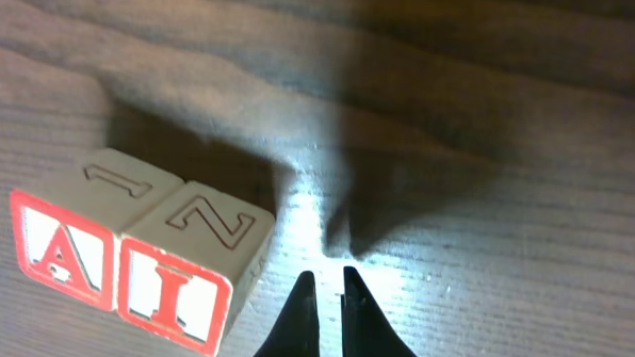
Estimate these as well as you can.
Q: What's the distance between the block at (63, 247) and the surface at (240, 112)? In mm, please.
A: Roughly 57 millimetres.
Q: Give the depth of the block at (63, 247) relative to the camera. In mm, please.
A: Roughly 88 millimetres.
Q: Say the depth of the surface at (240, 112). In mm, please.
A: Roughly 94 millimetres.
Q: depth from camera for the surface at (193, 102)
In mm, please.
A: Roughly 96 millimetres.
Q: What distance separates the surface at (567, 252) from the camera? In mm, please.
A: Roughly 89 millimetres.
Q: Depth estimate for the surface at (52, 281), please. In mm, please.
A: Roughly 95 millimetres.
